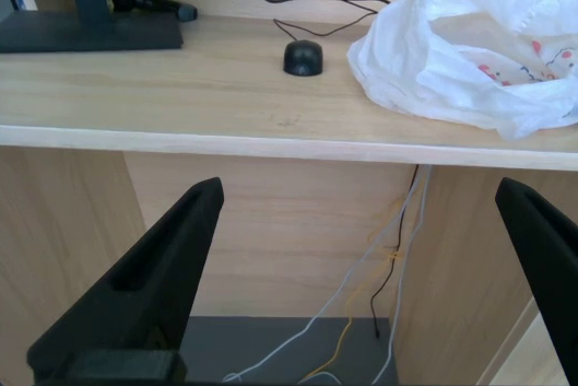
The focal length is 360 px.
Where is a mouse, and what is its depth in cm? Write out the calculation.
Position in the image: (301, 56)
Edge pixels: (284, 58), (322, 58)
Span in the image = 322 - 284 = 38 px
Real span: about 4.7 cm
Depth = focal length * real span / span in the image = 360 * 4.7 / 38 = 44.5 cm
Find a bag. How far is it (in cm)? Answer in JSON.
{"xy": [527, 71], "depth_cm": 44.5}
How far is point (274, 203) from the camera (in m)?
0.897
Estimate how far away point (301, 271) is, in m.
1.060
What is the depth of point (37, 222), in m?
0.586
